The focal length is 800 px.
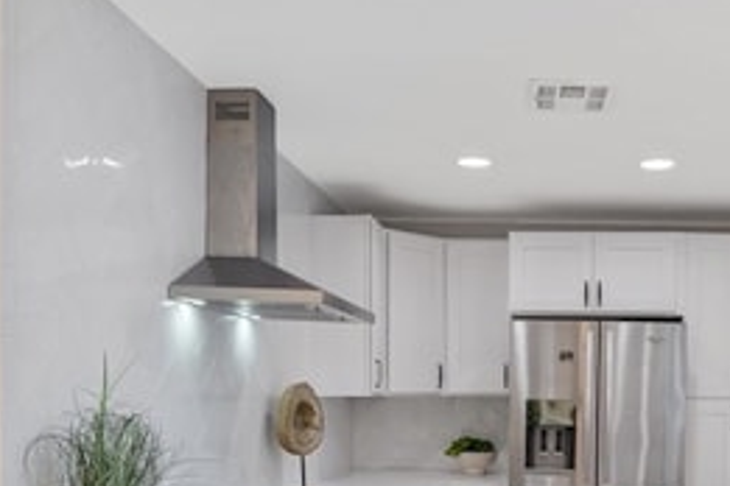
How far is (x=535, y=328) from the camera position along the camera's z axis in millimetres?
4001

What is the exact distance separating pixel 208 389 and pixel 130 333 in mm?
602

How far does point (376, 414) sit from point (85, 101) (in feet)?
9.95

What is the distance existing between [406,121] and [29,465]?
5.97ft

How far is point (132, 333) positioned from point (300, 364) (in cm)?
163

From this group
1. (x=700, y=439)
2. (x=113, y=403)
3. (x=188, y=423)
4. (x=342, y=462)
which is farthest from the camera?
(x=342, y=462)

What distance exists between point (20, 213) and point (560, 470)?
2763 millimetres

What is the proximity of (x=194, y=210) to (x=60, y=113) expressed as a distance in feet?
2.55

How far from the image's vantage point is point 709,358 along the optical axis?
155 inches

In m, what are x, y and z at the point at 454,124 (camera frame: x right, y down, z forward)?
(0.36, -0.44, 3.19)

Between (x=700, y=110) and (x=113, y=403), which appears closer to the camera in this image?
(x=113, y=403)

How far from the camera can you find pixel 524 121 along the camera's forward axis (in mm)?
3088

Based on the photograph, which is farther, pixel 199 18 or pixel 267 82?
pixel 267 82

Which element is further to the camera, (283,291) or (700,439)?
(700,439)

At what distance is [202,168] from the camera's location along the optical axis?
118 inches

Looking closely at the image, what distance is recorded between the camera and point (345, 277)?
427 cm

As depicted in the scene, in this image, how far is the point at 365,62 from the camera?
2.68 m

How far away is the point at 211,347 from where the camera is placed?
9.83ft

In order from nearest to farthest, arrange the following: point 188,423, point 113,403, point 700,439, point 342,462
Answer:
1. point 113,403
2. point 188,423
3. point 700,439
4. point 342,462

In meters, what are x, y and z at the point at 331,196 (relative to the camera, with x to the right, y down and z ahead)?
(-0.14, -0.22, 4.55)

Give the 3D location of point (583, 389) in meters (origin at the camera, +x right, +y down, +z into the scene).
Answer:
(1.08, 0.73, 3.86)

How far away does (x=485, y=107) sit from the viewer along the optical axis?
2974 millimetres

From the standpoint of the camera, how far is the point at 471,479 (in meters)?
4.38
